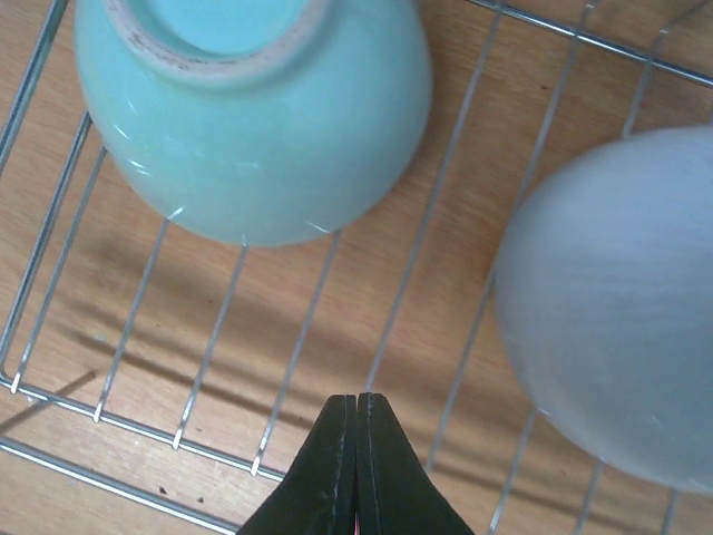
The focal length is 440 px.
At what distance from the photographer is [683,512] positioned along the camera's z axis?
18.5cm

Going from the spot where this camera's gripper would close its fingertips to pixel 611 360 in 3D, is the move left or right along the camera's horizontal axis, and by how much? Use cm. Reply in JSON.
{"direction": "right", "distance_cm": 7.0}

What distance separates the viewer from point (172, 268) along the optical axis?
0.605 ft

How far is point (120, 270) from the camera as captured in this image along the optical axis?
0.184 metres

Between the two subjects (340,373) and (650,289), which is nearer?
(650,289)

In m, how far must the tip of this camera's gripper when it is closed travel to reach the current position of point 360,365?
0.090

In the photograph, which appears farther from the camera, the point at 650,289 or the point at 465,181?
the point at 465,181

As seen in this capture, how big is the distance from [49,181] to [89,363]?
8.0cm

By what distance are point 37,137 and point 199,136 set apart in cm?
12.3

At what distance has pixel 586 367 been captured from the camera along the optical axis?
12.3cm

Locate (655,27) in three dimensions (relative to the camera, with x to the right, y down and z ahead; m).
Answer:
(0.134, -0.105, 0.192)

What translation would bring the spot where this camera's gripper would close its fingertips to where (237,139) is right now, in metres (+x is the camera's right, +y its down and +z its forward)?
(-0.030, -0.066, 0.016)

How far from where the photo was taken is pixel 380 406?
0.270ft

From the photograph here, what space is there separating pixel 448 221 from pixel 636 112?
0.319 feet

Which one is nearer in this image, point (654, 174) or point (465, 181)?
point (654, 174)

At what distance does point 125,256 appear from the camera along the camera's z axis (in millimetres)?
184

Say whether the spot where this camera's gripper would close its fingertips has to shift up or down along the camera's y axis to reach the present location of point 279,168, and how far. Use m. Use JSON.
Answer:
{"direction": "up", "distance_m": 0.060}

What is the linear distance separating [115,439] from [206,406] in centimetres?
4.1

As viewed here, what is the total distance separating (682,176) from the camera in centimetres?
11.3

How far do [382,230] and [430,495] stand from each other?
0.455 ft

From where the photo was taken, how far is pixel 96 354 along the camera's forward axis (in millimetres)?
182

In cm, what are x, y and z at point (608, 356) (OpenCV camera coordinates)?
(7.0, 2.5, 11.9)

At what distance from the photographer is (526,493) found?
0.603 ft

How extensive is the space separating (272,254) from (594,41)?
0.163 meters

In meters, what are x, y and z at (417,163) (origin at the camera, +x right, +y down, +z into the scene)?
(0.027, -0.043, 0.188)
